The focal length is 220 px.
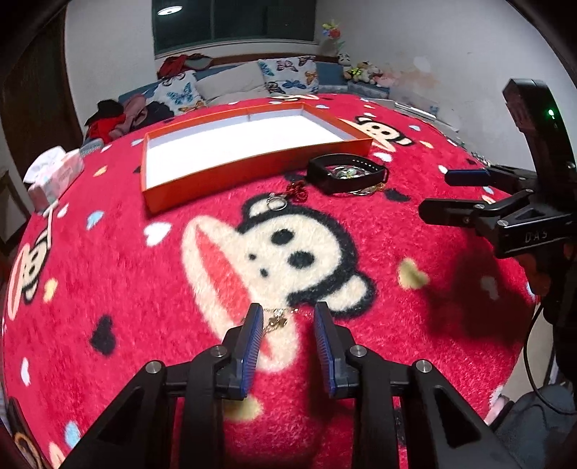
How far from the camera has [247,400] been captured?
0.105m

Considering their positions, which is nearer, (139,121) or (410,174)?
(410,174)

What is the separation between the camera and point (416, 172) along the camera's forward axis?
28.1 centimetres

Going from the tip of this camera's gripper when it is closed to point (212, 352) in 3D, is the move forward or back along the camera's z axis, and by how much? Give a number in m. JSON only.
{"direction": "back", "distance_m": 0.056}

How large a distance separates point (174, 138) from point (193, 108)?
142.9 cm

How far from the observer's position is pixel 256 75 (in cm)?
145.3

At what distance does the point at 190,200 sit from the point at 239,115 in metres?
0.227

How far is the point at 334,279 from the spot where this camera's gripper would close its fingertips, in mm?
46

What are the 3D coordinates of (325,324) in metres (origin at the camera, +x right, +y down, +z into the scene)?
(0.017, 0.035, 0.100)

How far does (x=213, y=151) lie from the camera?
274 mm

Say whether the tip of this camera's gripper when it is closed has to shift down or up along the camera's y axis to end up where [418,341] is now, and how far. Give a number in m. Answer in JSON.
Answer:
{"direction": "down", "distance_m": 0.029}

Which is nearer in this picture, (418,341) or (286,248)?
(418,341)

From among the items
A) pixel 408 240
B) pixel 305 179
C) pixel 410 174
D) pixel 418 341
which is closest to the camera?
pixel 418 341

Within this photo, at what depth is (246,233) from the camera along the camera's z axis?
18.5 cm

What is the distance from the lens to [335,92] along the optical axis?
193.9cm

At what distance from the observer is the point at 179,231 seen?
183 mm

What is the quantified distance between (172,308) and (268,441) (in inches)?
4.26

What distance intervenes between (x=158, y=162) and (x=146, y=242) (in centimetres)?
15.6

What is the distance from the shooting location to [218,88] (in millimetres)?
1370

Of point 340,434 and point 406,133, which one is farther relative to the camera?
point 406,133

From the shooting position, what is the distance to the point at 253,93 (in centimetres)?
152.1

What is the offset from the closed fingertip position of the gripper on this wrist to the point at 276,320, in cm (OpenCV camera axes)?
(-0.8, 1.0, 0.8)

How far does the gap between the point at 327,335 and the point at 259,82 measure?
6.802 ft

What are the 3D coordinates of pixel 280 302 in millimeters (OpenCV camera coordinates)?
(-6, 35, 147)

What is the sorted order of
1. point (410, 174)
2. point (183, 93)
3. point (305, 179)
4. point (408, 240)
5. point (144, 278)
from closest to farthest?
point (144, 278), point (408, 240), point (305, 179), point (410, 174), point (183, 93)

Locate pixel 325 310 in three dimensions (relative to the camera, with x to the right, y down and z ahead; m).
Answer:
(0.019, 0.031, 0.113)

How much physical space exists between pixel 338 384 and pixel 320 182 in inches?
7.85
